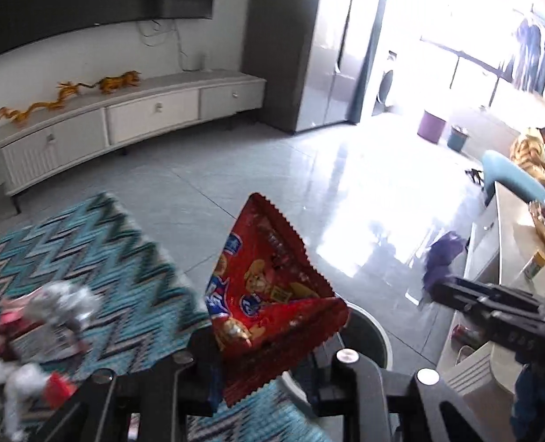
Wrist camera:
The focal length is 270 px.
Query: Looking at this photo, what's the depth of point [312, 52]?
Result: roughly 1560 mm
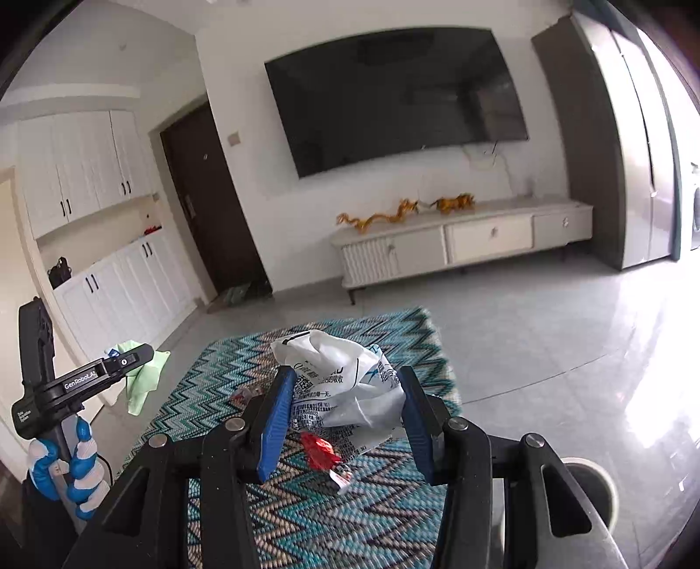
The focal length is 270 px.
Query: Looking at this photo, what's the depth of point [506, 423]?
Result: roughly 692 mm
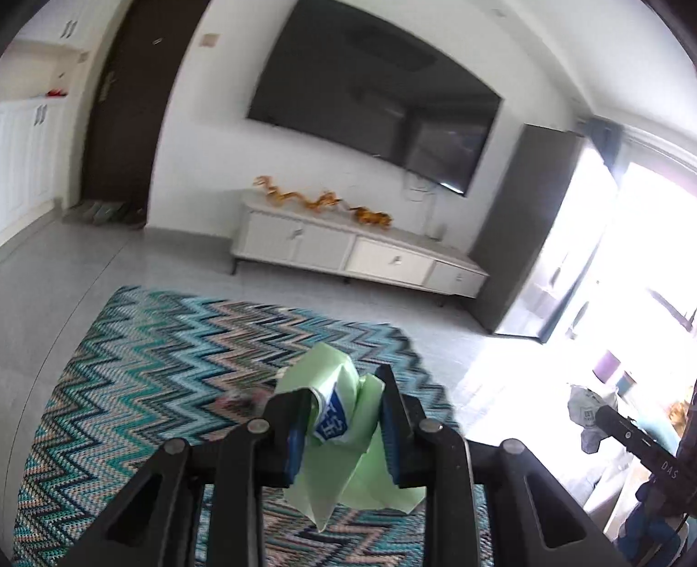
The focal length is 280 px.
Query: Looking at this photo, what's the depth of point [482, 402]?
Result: roughly 1225 mm
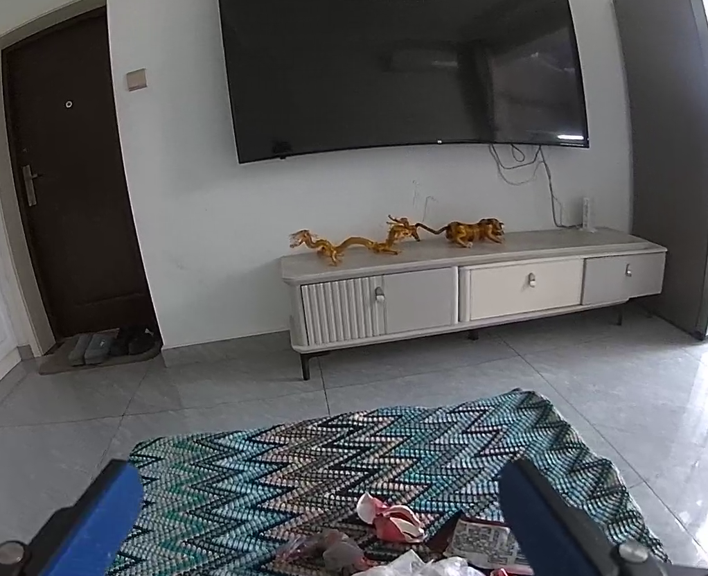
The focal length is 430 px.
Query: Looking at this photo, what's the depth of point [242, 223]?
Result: roughly 1655 mm
